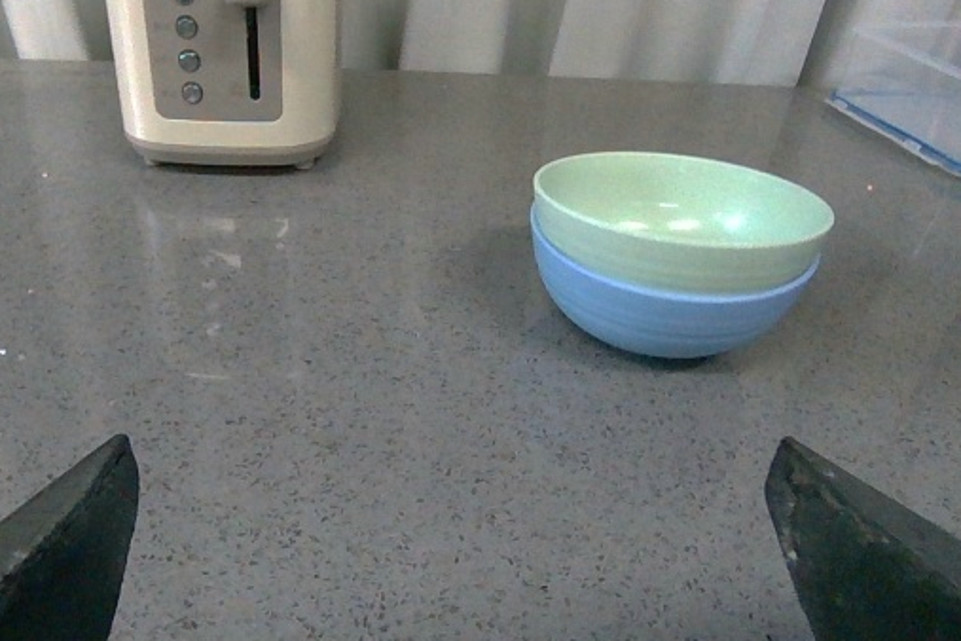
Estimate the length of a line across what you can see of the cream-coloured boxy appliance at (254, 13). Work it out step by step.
Real span ≈ 14.6 cm
Opposite edges: (109, 12), (339, 14)
Span in pixels = √((339 − 109)² + (14 − 12)²) = 230 px
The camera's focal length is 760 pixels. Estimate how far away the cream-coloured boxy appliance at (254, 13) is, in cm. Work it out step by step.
Depth = focal length × real span / span in pixels = 760 × 14.6 / 230 = 48.2 cm
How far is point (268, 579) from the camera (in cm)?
25.6
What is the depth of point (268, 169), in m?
0.548
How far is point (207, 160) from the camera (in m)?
0.527
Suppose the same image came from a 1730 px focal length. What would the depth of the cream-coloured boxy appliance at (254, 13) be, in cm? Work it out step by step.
Depth = focal length × real span / span in pixels = 1730 × 14.6 / 230 = 109.8 cm
